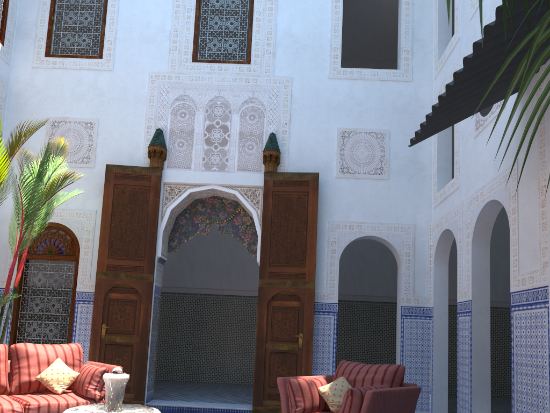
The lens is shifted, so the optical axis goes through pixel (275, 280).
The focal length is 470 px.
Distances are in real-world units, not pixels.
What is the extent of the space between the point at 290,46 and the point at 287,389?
3826 millimetres

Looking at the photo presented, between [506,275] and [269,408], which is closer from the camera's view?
[269,408]

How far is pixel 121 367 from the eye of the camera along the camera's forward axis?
3.62 m

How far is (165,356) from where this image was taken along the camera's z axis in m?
7.07

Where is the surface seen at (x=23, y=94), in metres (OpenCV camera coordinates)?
(-2.75, -2.03, 5.15)

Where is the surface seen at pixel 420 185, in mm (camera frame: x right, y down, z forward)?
(1541, -1004, 4972)

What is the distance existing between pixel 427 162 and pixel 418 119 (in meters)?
0.48

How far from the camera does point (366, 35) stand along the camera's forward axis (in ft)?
22.7

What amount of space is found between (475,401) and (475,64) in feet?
8.26

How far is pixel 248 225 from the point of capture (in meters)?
5.24

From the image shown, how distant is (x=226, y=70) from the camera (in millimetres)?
5142

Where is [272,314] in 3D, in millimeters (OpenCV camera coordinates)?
(-30, 338, 4765)

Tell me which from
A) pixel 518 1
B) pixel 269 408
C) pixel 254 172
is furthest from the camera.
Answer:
pixel 254 172

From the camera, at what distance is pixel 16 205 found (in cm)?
404

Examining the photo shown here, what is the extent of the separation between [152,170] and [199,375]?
3318 mm

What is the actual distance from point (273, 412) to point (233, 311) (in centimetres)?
271

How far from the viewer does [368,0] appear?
621 cm

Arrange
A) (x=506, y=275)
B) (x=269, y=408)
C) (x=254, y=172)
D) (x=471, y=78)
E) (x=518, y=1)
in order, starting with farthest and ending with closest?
(x=506, y=275)
(x=254, y=172)
(x=269, y=408)
(x=471, y=78)
(x=518, y=1)

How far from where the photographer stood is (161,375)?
7.04 meters

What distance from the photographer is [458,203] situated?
164 inches

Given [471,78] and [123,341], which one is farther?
[123,341]

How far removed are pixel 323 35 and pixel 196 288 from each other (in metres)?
3.87

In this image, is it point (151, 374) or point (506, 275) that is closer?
point (151, 374)
